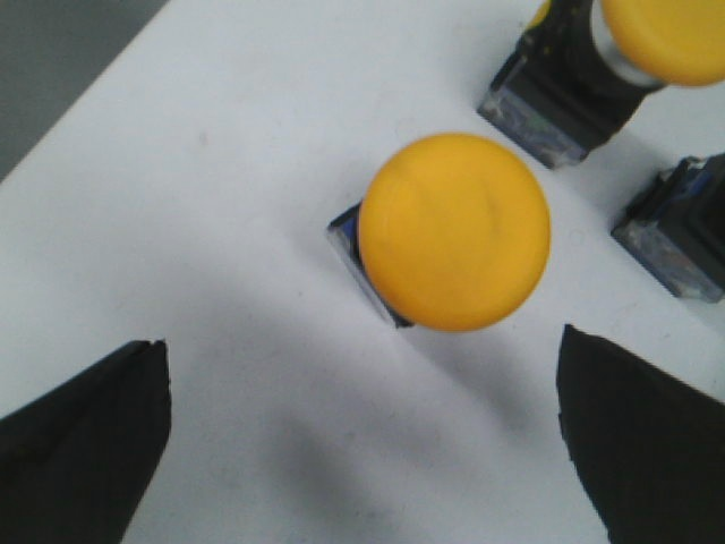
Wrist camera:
Q1. camera to pixel (426, 124) distance pls
Report lengths in millimetres. Roughly is fine.
A1. 186

Q2. Measure how far pixel (179, 243) and pixel (271, 466) are from each other. Report lengths in millimetres. Roughly is fine.
A2. 74

Q3. Depth to pixel (702, 349), please. Report lengths in millimetres. Roughly is fine.
A3. 193

Q4. What is the Euclidean distance between pixel (549, 330) and pixel (702, 349) in millimetres? Roughly is fine.
A4. 56

